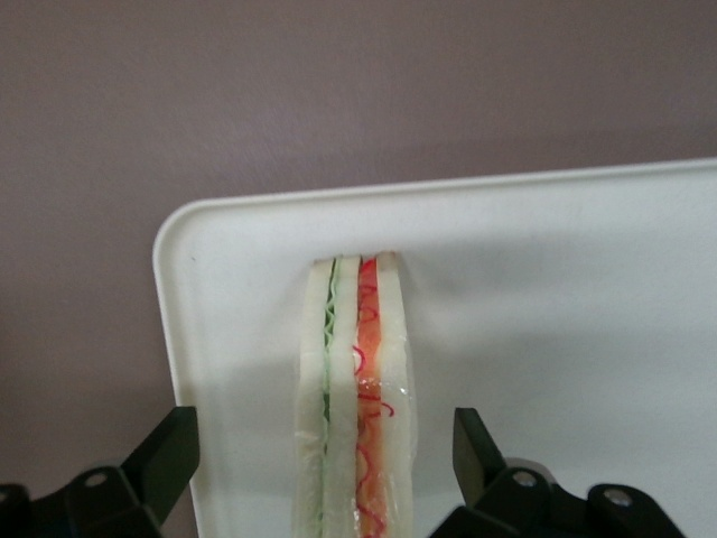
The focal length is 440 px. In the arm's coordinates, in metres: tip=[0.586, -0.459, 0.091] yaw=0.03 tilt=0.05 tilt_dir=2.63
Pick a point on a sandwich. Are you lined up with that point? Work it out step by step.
Sandwich: at (355, 393)
Where the gripper would land: (333, 397)
Offset right in the picture ≈ 0.009 m
Offset up in the picture ≈ 0.002 m
Picture right, in the arm's axes = (cos(yaw), sin(yaw)) = (cos(0.03), sin(0.03)) = (1.000, 0.030)
Picture up, in the arm's axes = (-sin(yaw), cos(yaw)) = (-0.030, 1.000)
Move = offset right · picture right + offset up · picture up = 0.009 · (1.000, 0.030) + 0.002 · (-0.030, 1.000) = (0.009, 0.002) m
Target = tip + move = (0.586, -0.459) + (0.009, 0.002) = (0.595, -0.457) m
Length of the move = √(0.009² + 0.002²) = 0.009 m
Lined up (within 0.02 m)? 0.009 < 0.02, so yes
